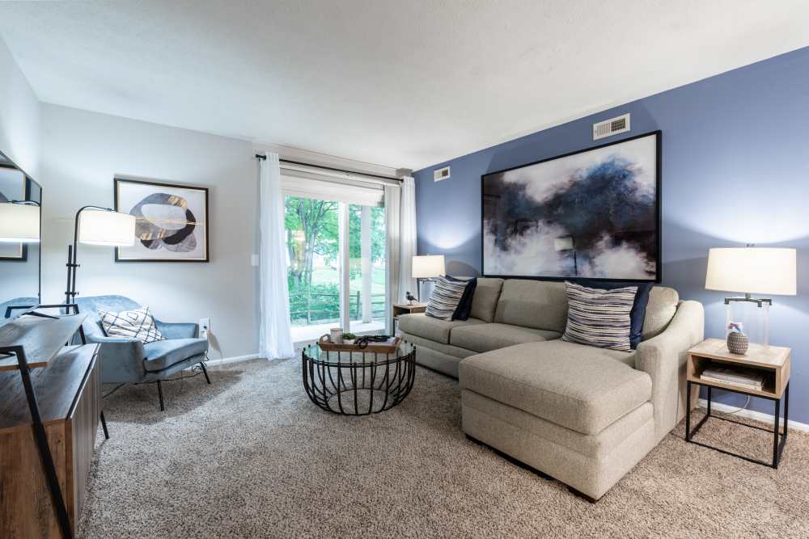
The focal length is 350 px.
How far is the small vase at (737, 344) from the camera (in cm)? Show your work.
Endpoints: (737, 332), (737, 355)
Physical size: about 13.3 cm
Size in the image = 355 - 332 = 23 px
Distance = focal length * physical size / size in the image = 350 * 13.3 / 23 = 202.4 cm
